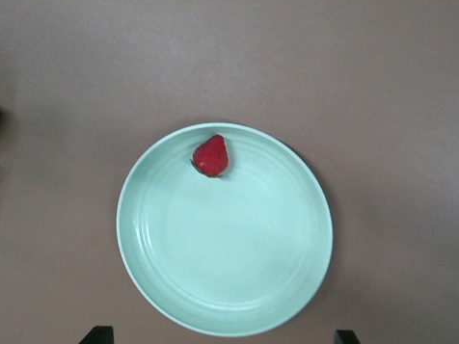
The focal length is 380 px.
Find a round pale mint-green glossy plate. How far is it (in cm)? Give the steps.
Location: (227, 252)
Edge pixels: (117, 229), (332, 229)
Size in the image = 332 − 117 = 215 px
Physical size ≈ 19.9 cm
Depth = focal length × physical size / size in the image = 380 × 19.9 / 215 = 35.2 cm
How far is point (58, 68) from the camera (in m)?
0.355
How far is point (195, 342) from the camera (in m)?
0.392
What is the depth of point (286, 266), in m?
0.352
